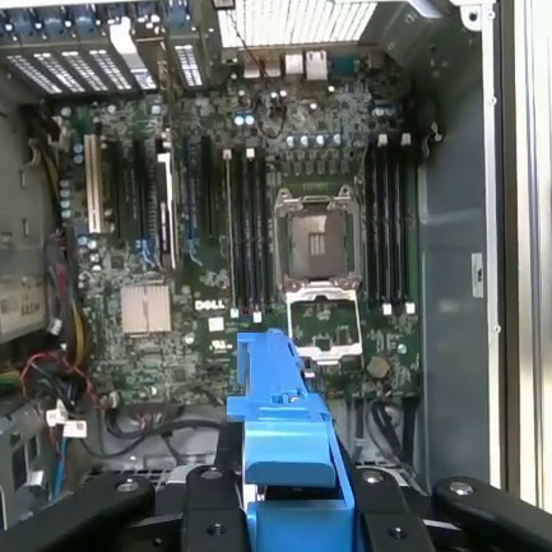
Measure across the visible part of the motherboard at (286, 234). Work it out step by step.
Real size ≈ 30.7 cm
Edge pixels: (76, 251), (416, 224)
Apparent size = √((416 − 76)² + (251 − 224)²) = 341 px
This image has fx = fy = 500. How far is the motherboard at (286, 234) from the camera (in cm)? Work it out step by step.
Distance = focal length × real size ÷ apparent size = 500 × 30.7 ÷ 341 = 45.0 cm
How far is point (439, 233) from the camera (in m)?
0.412
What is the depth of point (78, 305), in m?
0.392
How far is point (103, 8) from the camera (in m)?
0.308
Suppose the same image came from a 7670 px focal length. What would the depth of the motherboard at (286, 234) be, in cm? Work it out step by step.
Distance = focal length × real size ÷ apparent size = 7670 × 30.7 ÷ 341 = 690.5 cm
